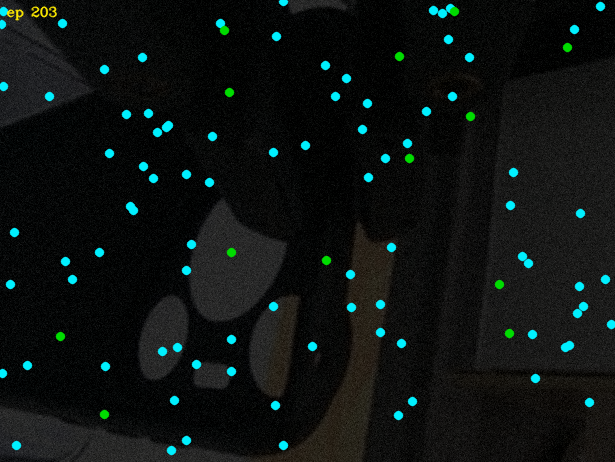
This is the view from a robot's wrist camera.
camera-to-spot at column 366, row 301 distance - 0.382 m
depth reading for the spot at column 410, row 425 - 1.320 m
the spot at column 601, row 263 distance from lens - 1.228 m
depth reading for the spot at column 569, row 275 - 1.272 m
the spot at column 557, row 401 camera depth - 1.415 m
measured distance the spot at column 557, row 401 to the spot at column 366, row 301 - 1.219 m
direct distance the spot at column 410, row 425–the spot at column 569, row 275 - 0.457 m
